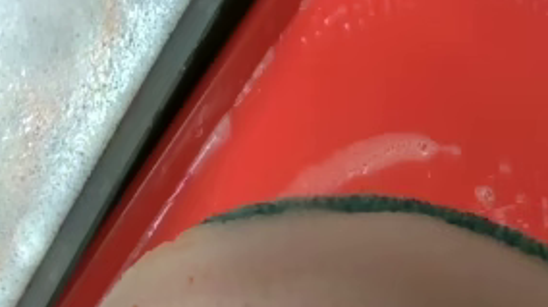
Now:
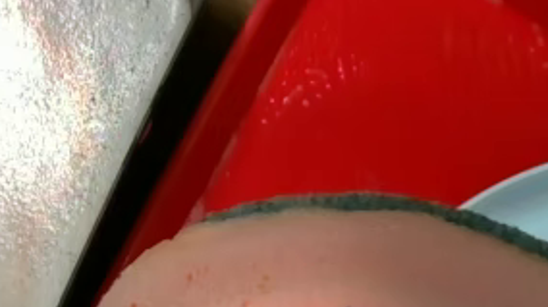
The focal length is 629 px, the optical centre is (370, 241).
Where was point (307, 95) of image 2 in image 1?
[350, 19]
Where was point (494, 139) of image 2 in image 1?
[517, 95]
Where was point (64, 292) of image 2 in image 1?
[72, 196]
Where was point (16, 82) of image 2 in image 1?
out of view
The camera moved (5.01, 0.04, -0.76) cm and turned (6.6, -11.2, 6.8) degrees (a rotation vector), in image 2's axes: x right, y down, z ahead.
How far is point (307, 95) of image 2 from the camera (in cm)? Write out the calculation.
Match in image 1: (350, 19)
Lens distortion: small
Corrected for the turn = (350, 19) rotated by (-6.6, 11.2, -6.8) degrees = (451, 93)
Parallax in x = 451 − 307 = 144 px
Pixels from centre = 451 − 370 = 81 px
Depth = (focal length × move right − pixels from centre × move ahead) / parallax = (629 × 5.01 − 81 × (-0.76)) / 144 = (3151.29 − (-61.56)) / 144 = 3212.85 / 144 = 22.3 cm
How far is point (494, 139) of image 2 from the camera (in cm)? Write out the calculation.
Match in image 1: (517, 95)
Lens distortion: small
Corrected for the turn = (517, 95) rotated by (-6.6, 11.2, -6.8) degrees = (634, 138)
Parallax in x = 634 − 494 = 140 px
Pixels from centre = 634 − 370 = 264 px
Depth = (focal length × move right − pixels from centre × move ahead) / parallax = (629 × 5.01 − 264 × (-0.76)) / 140 = (3151.29 − (-200.64)) / 140 = 3351.93 / 140 = 23.9 cm
